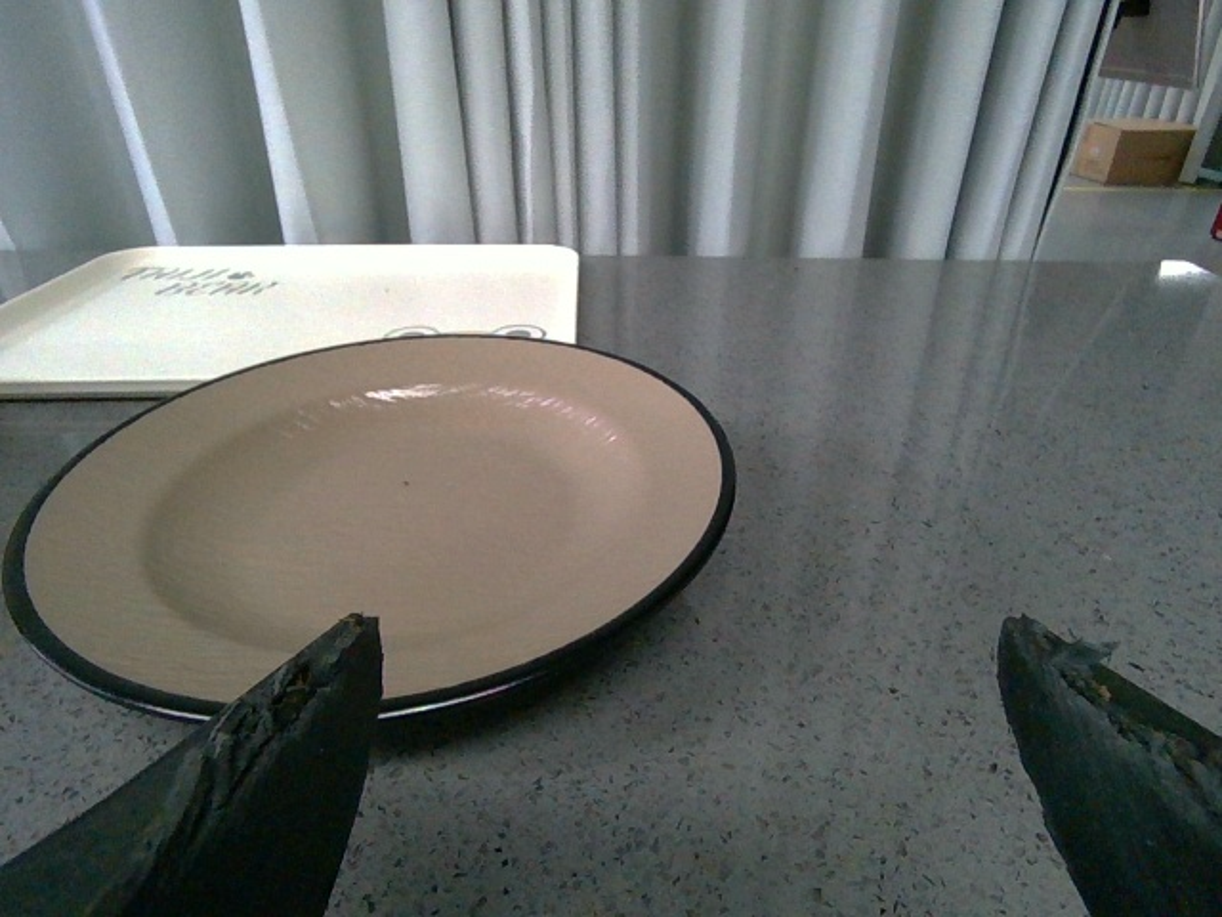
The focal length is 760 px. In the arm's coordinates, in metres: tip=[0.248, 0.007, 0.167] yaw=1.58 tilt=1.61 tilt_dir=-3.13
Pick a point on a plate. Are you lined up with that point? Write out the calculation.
Plate: pixel (384, 497)
Spot straight below the gripper: below the image
Offset right in the image ≈ -0.100 m
Offset up in the image ≈ 0.181 m
Image right, in the arm's axes = (cos(yaw), sin(yaw)) = (cos(1.58), sin(1.58)) = (-0.009, 1.000)
Image up, in the arm's axes = (-sin(yaw), cos(yaw)) = (-1.000, -0.009)
Move = offset right · image right + offset up · image up = -0.100 · (-0.009, 1.000) + 0.181 · (-1.000, -0.009) = (-0.180, -0.102) m
Target = tip + move = (0.248, 0.007) + (-0.180, -0.102) = (0.068, -0.095) m
Distance to move = √((-0.180)² + (-0.102)²) = 0.207 m
Lined up (within 0.02 m)? 0.207 ≥ 0.02, so no
